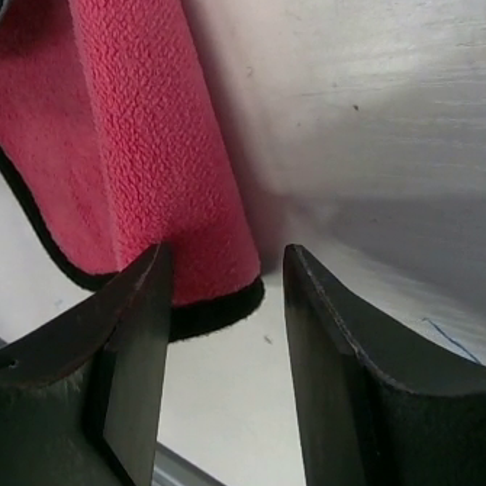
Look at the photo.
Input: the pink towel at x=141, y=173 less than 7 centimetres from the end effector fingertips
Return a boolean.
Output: True
